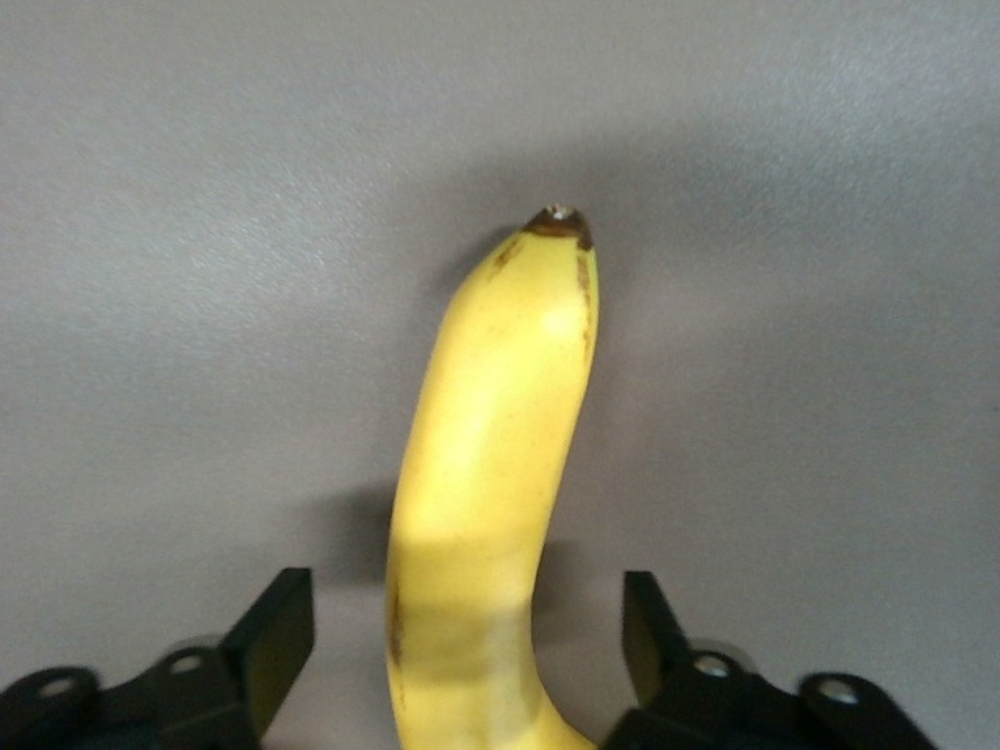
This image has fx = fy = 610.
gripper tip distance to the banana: 7.6 centimetres
